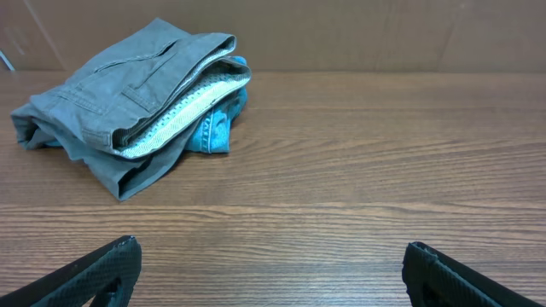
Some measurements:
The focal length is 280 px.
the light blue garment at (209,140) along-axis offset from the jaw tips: 26.3cm
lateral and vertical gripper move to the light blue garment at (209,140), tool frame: 8.5cm left and 7.1cm down
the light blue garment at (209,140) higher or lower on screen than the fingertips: higher
